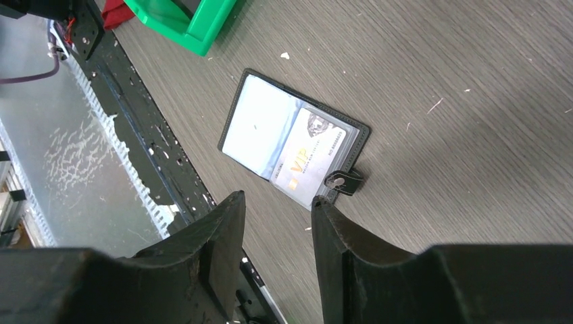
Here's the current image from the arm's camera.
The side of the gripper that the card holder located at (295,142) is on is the right.
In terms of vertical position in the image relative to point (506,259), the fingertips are further up.
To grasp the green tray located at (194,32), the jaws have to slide left.
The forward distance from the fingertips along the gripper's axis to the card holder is 0.13 m.
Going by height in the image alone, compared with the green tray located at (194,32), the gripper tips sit lower.
